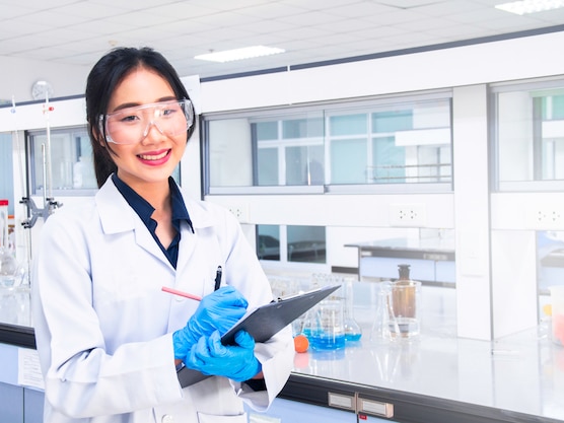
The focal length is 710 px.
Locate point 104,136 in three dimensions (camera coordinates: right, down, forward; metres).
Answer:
(-0.37, -0.16, 1.46)

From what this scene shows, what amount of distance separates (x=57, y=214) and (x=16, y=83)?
8198mm

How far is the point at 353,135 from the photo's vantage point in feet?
9.92

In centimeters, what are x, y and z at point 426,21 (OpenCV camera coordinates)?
(154, -202, 756)

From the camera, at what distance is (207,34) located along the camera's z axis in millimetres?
7974

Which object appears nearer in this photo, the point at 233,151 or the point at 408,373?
the point at 408,373

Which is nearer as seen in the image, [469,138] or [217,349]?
[217,349]

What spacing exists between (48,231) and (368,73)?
1549mm

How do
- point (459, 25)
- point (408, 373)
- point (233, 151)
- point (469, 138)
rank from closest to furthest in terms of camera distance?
1. point (408, 373)
2. point (469, 138)
3. point (233, 151)
4. point (459, 25)

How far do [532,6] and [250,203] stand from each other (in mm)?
5140

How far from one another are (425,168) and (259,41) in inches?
231

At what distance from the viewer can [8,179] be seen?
8867 mm

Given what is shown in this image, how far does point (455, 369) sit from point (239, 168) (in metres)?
1.62

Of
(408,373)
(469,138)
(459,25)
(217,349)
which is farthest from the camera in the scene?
(459,25)

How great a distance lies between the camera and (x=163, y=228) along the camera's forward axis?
1.56m

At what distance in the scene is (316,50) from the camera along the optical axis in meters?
8.92

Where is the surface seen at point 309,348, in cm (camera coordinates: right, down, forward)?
(9, 46, 240)

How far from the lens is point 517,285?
104 inches

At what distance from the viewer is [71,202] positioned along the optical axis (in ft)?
13.1

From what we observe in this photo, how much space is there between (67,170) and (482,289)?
2.63 metres

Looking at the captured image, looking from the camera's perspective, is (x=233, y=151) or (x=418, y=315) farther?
(x=233, y=151)

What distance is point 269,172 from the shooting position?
10.7ft

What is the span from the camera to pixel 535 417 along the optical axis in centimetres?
163
